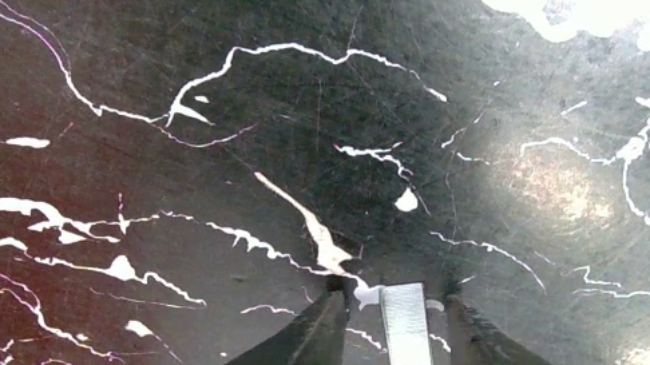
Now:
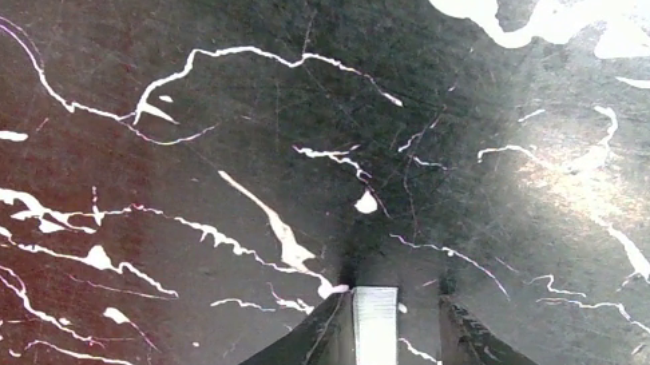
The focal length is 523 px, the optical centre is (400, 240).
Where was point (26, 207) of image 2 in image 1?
[44, 218]
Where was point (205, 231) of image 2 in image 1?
[238, 236]
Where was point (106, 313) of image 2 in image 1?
[128, 326]
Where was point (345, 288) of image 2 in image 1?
[380, 288]
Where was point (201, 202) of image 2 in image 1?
[234, 206]
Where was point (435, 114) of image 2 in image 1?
[479, 108]
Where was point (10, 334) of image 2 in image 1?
[21, 354]
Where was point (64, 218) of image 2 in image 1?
[86, 228]
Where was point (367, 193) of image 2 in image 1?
[407, 190]
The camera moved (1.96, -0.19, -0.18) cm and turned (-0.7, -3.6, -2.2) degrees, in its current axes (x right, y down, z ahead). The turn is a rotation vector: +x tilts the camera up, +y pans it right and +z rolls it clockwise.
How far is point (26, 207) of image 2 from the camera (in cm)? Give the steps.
In image 1: (44, 218)
Lens distortion: small
With the camera's turn undone = (44, 218) rotated by (0.7, 3.6, 2.2) degrees = (91, 200)
Shift in x = 91 - 26 = 65 px
Pixels from centre = 91 - 400 = -309 px
Depth = (focal length * move right - pixels from centre * move ahead) / shift = (523 * 1.96 - (-309) * (-0.18)) / 65 = (1025.08 - 55.62) / 65 = 969.46 / 65 = 14.9 cm
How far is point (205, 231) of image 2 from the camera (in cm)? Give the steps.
In image 1: (238, 236)
Lens distortion: small
With the camera's turn undone = (238, 236) rotated by (0.7, 3.6, 2.2) degrees = (274, 224)
Shift in x = 274 - 205 = 69 px
Pixels from centre = 274 - 400 = -126 px
Depth = (focal length * move right - pixels from centre * move ahead) / shift = (523 * 1.96 - (-126) * (-0.18)) / 69 = (1025.08 - 22.68) / 69 = 1002.4 / 69 = 14.5 cm
